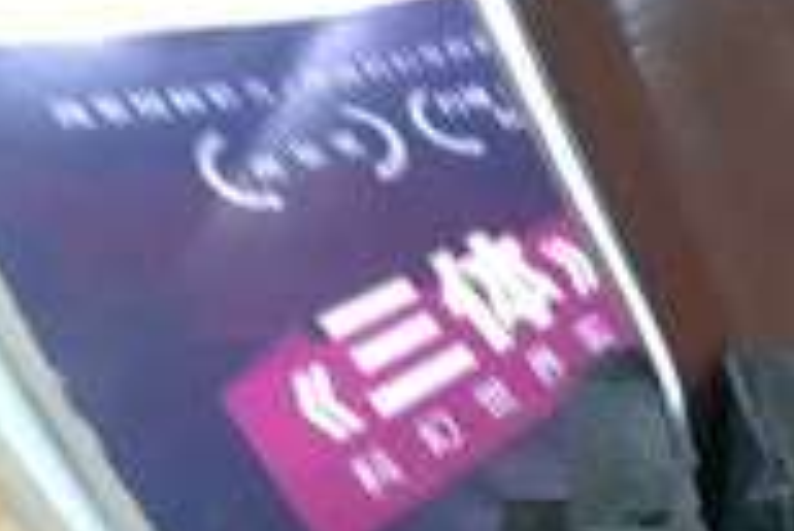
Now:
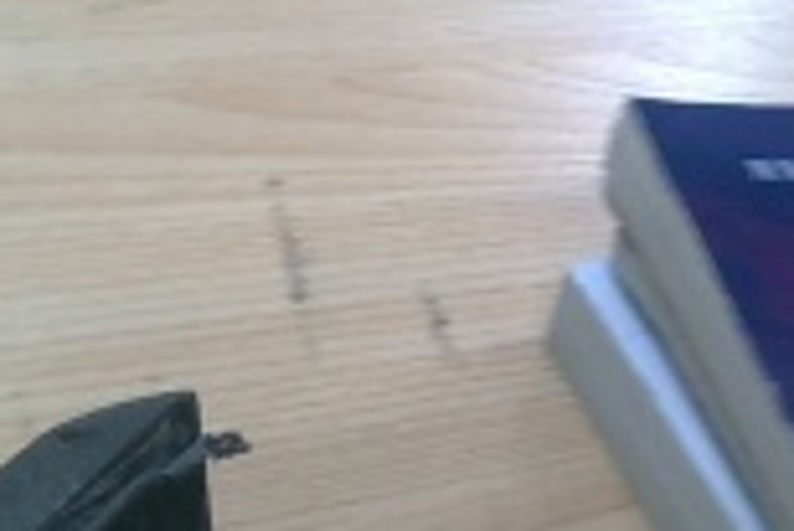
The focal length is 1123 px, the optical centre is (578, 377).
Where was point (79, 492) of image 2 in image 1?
on the gripper
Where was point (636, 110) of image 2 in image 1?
out of view
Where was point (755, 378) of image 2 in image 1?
[48, 366]
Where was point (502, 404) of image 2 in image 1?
out of view
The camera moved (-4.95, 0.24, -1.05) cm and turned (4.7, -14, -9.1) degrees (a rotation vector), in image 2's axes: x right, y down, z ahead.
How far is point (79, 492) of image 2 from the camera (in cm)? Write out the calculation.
In image 1: it moves with the camera, so can't triangulate
Depth: about 7.4 cm
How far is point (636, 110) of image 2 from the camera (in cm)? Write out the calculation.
In image 1: out of view, so can't triangulate
Depth: about 16.2 cm
